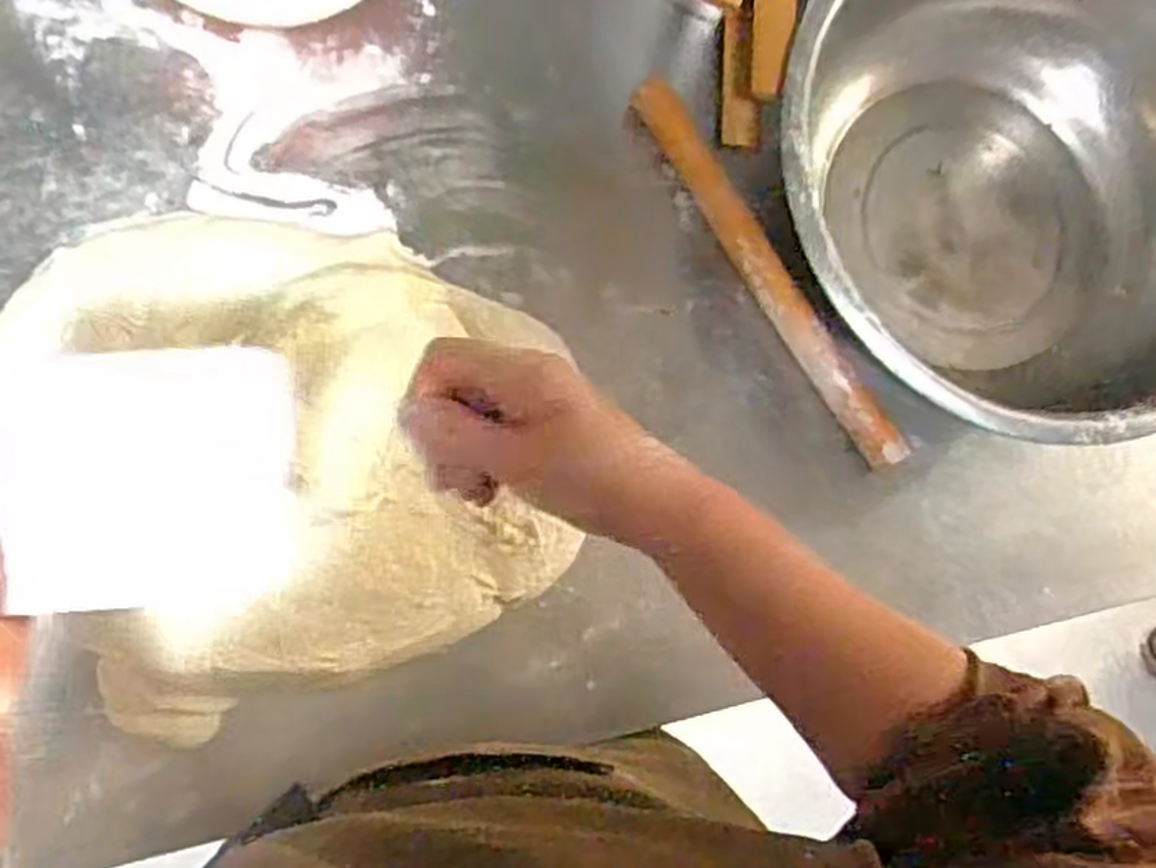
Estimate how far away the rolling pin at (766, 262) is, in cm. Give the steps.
Opposite edges: (642, 84), (893, 466)
Real size ≈ 30.6 cm
Apparent size = √((893 − 642)² + (466 − 84)²) = 457 px
Focal length ≈ 940 px
Distance = focal length × real size / apparent size = 940 × 30.6 / 457 = 62.9 cm
